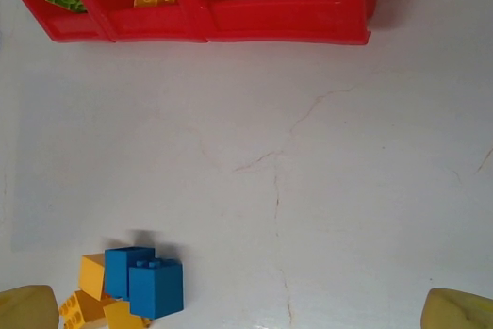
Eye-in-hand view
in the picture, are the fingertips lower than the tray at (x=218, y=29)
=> yes
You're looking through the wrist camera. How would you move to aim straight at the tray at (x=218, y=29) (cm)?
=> left 2 cm, up 5 cm
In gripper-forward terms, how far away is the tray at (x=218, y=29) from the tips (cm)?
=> 21 cm
